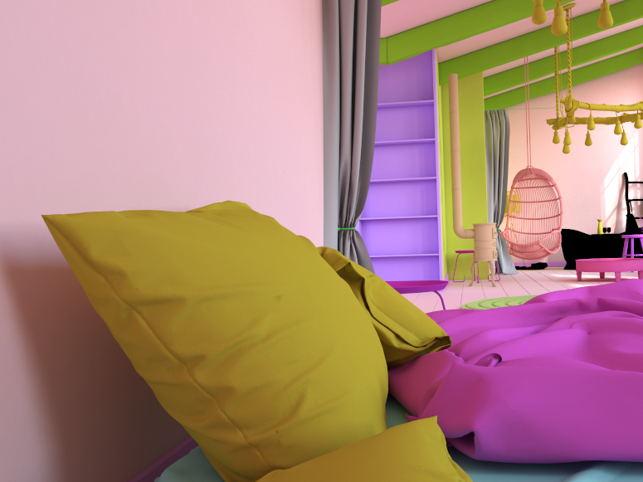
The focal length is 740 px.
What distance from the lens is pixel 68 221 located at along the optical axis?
1318 mm

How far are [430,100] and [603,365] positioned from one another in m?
7.47

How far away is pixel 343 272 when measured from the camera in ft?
6.87

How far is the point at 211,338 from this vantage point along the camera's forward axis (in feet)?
4.47

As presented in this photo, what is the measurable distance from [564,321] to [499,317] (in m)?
0.22

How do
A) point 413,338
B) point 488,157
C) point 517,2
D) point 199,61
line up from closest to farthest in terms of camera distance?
point 413,338
point 199,61
point 517,2
point 488,157

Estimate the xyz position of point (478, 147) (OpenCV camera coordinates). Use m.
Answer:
(2.36, -1.41, 10.99)

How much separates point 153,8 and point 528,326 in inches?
60.6

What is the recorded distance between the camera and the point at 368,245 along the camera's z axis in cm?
936

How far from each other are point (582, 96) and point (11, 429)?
13.9 meters

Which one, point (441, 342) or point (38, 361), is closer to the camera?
point (38, 361)

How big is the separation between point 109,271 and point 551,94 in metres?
13.7

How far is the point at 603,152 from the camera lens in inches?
540

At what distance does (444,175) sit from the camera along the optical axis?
437 inches

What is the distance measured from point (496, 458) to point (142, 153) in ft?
3.94

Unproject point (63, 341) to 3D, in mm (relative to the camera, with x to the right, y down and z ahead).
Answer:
(-548, 213, 1588)

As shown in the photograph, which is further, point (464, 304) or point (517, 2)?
point (517, 2)

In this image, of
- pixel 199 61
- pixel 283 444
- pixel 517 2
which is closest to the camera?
pixel 283 444

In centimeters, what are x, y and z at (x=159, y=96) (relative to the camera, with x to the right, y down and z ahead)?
(-46, -41, 212)

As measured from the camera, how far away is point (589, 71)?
44.6ft

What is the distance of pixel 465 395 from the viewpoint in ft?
4.84

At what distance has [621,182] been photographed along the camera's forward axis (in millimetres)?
13652

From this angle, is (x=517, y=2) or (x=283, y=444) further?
(x=517, y=2)
